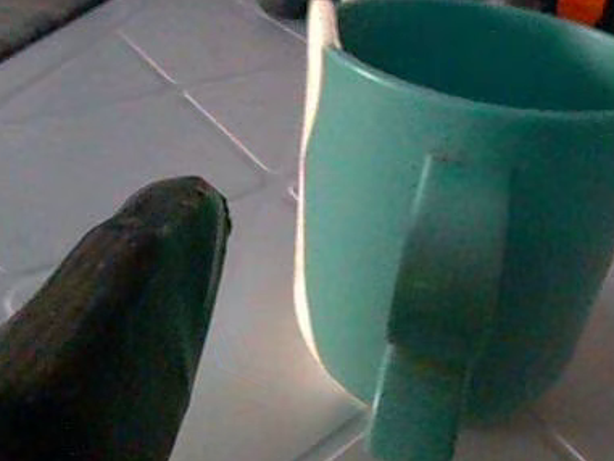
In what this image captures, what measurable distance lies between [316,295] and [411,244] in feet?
0.192

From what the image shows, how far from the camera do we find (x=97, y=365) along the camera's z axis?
6.5 centimetres

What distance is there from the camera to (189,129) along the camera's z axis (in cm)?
30.4

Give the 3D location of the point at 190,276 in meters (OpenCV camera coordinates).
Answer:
(-0.015, 0.006, 0.086)

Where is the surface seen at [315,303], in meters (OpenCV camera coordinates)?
(0.002, 0.017, 0.153)

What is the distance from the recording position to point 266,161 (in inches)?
11.22

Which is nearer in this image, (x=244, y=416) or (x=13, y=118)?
(x=244, y=416)

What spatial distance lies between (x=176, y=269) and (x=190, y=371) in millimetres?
16

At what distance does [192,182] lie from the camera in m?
0.095

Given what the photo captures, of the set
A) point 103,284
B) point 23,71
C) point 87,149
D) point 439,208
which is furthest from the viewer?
point 23,71

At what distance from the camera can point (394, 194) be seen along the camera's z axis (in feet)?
0.401

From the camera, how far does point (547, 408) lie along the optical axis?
0.182m

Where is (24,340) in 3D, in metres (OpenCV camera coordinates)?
(-0.026, 0.010, 0.065)

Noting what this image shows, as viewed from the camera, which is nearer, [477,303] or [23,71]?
[477,303]

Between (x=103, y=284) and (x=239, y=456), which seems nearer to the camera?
(x=103, y=284)

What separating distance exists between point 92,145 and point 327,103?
0.182 m

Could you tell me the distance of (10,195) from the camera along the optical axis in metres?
0.247

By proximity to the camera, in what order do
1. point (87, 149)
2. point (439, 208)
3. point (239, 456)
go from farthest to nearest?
point (87, 149) → point (239, 456) → point (439, 208)

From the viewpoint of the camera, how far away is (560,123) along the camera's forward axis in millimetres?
106

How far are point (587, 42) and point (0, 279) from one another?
7.27 inches

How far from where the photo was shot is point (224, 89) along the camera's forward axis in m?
0.347

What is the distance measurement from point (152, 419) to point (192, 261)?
0.79 inches

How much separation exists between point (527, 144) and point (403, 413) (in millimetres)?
49
